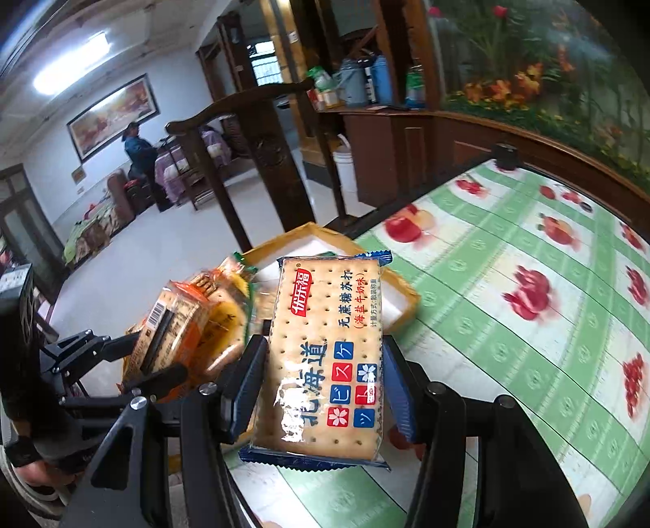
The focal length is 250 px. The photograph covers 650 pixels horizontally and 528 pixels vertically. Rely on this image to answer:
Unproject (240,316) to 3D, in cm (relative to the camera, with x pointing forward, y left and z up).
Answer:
(20.9, 7.1, -3.7)

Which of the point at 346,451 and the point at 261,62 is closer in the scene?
the point at 346,451

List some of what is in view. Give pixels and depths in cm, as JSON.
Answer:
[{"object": "blue-edged soda cracker packet", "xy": [329, 349], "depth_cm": 10.8}, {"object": "green checked fruit-pattern counter", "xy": [508, 358], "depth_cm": 18.0}]

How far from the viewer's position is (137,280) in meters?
1.862

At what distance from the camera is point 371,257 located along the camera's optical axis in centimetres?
13.6

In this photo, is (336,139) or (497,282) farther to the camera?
(336,139)

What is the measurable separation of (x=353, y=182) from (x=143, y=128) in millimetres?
4150

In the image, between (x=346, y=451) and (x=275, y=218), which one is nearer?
(x=346, y=451)

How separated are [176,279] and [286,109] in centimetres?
345.2

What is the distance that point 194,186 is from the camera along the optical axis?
9.050ft

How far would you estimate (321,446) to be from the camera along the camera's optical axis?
0.083 metres

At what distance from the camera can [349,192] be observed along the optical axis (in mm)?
1993

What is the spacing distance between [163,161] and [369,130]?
248.9cm

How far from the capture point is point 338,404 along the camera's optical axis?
9.3cm

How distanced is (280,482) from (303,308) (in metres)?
0.157

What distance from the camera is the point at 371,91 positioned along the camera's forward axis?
1315 mm

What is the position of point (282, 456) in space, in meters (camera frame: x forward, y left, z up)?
(0.080, 0.016, -0.073)

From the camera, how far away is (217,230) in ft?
6.792
